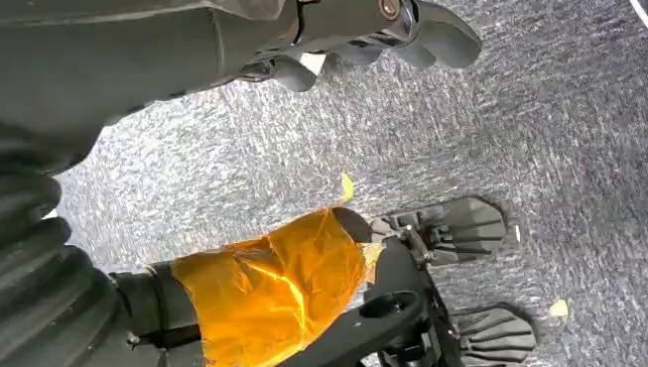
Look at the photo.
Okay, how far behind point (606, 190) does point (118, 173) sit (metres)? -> 0.682
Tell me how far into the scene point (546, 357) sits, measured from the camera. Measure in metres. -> 0.695
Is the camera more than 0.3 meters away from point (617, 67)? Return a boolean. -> true
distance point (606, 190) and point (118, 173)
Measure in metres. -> 1.213
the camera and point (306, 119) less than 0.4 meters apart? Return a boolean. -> false
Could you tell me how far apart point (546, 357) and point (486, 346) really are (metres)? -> 0.099
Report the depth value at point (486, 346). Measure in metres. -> 0.728
